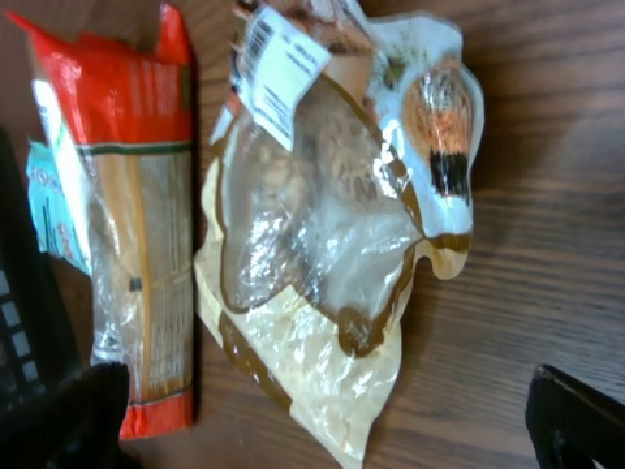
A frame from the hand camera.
Tell me how far into the scene the orange-ended spaghetti pack at (x=110, y=89) sits, measured from the camera.
=> Approximately 208 mm
To point the jaws dead-on at the orange-ended spaghetti pack at (x=110, y=89), how much should they move horizontally and vertically in the gripper's own frame?
=> Left 107 mm / up 49 mm
Where is the teal packet at (x=46, y=196) left-right relative to the gripper fingers, and how far?
=> Left 243 mm
how far do I still have to push forward to be even with the teal packet at (x=46, y=196)
=> Approximately 270 mm
